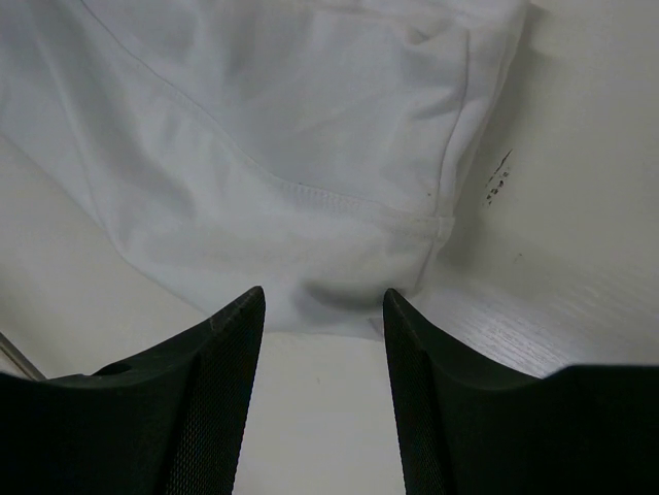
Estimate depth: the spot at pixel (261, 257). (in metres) approximately 0.184 metres
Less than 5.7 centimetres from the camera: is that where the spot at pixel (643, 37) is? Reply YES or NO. NO
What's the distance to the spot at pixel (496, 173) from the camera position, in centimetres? approximately 15.3 centimetres
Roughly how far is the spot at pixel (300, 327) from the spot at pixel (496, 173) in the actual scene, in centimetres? approximately 10.3 centimetres
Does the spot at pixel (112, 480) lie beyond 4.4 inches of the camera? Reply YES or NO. NO
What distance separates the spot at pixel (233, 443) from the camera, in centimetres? approximately 10.7 centimetres
